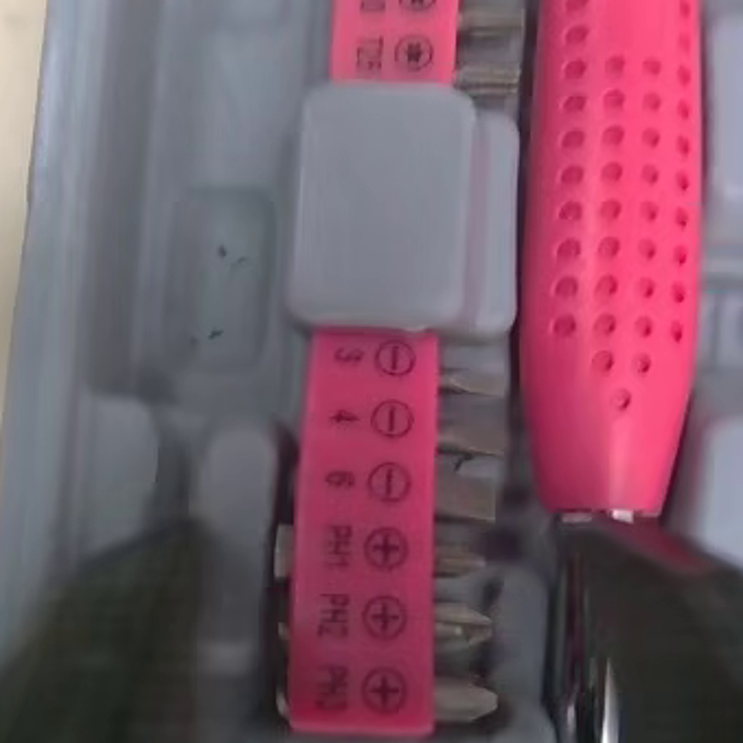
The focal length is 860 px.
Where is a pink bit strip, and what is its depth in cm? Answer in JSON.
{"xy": [364, 581], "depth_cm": 9.8}
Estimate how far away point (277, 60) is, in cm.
11.6
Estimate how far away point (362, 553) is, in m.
0.10
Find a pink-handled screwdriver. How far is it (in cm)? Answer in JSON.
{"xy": [606, 250], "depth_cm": 10.1}
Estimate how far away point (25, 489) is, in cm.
10.2
